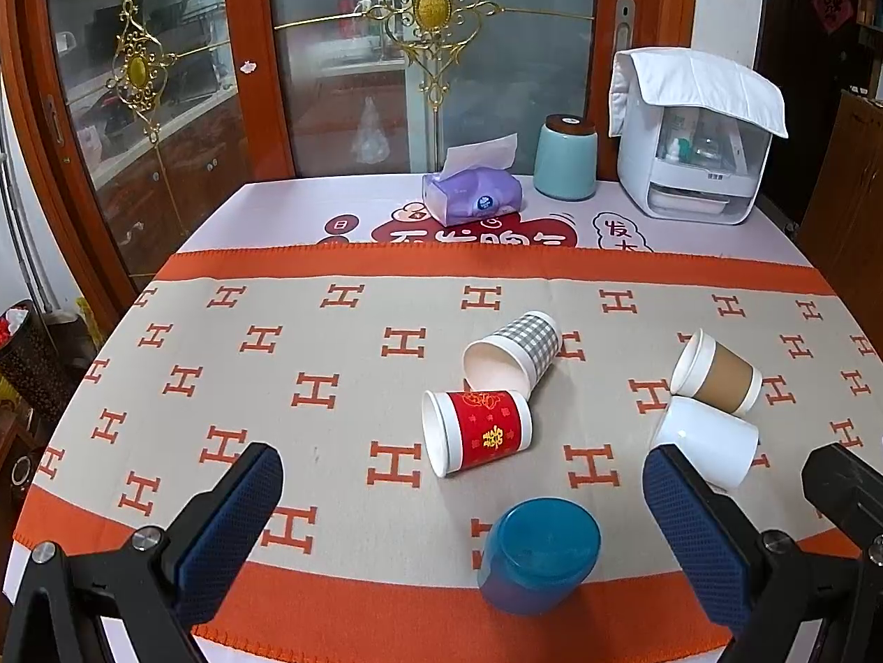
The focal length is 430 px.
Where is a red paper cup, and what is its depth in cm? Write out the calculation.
Pixel: (469, 427)
Edge pixels: (477, 392), (477, 465)
Size in the image = 465 - 392 = 73 px
Actual size ≈ 5.9 cm
Depth = focal length · actual size / size in the image = 430 · 5.9 / 73 = 34.8 cm
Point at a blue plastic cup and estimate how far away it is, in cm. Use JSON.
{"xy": [543, 548], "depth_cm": 21.5}
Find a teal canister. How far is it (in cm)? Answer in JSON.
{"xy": [566, 144], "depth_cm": 66.2}
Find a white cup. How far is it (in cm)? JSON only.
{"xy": [717, 443], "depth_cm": 30.9}
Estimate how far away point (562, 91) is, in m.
0.739
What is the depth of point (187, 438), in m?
0.371
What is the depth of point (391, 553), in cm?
30.4
